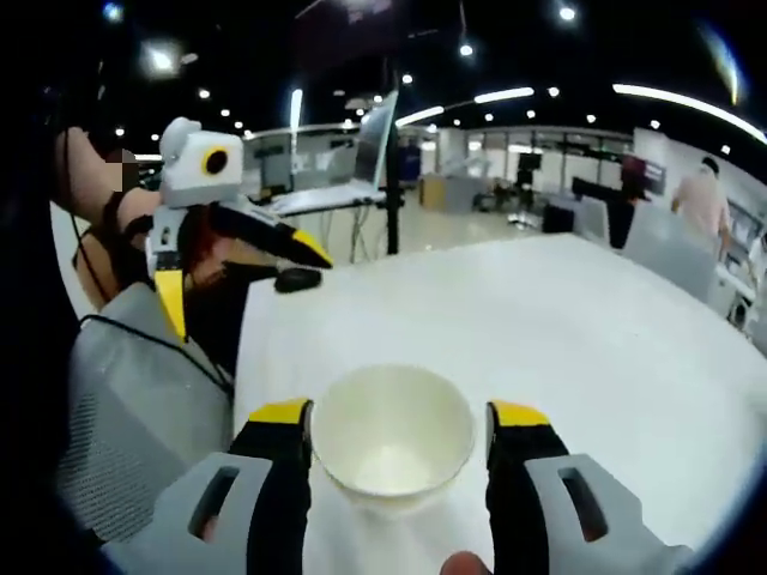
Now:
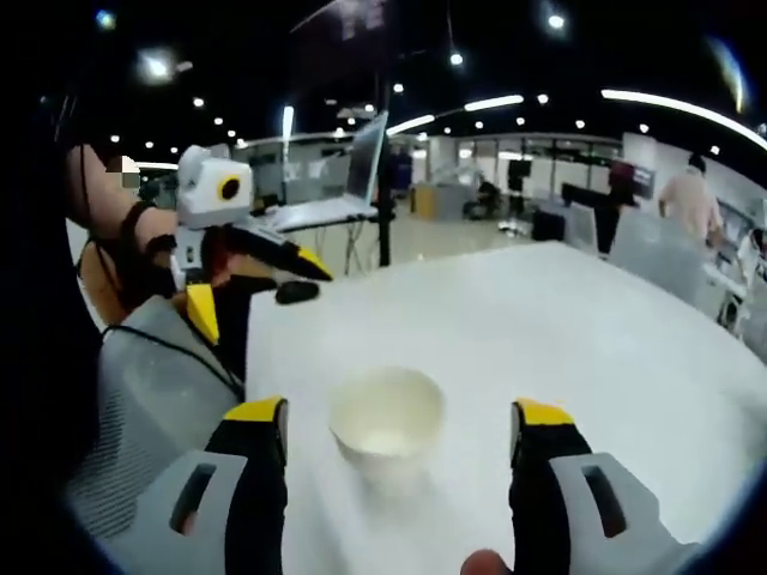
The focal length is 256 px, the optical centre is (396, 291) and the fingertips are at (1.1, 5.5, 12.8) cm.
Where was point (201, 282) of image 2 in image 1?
[176, 267]
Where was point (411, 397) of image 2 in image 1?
[418, 398]
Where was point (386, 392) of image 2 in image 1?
[389, 392]
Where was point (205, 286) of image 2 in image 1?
[177, 272]
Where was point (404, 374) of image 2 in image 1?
[409, 371]
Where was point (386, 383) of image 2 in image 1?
[390, 382]
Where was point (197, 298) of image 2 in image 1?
[162, 284]
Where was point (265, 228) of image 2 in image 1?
[259, 209]
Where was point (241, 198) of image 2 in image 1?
[229, 173]
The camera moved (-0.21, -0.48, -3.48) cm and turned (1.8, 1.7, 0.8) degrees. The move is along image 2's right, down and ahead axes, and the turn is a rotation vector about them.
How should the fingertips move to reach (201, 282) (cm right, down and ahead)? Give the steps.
Same point in image 1: (176, 267)
Lens distortion: too large to triangulate
Depth ≈ 16.3 cm
Right of the camera ≈ -15.8 cm
Down from the camera ≈ -0.8 cm
From the fingertips = (right, down, depth) - fingertips = (-15.8, -0.8, 16.3) - (1.1, 5.5, 12.8) = (-16.9, -6.3, 3.5) cm
If I closed now, would that point be between the fingertips? no
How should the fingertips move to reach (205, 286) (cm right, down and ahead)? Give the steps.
Same point in image 1: (177, 272)
Lens distortion: too large to triangulate
Depth ≈ 16.2 cm
Right of the camera ≈ -15.2 cm
Down from the camera ≈ -0.4 cm
From the fingertips = (right, down, depth) - fingertips = (-15.2, -0.4, 16.2) - (1.1, 5.5, 12.8) = (-16.3, -5.9, 3.4) cm
If I closed now, would that point be between the fingertips? no
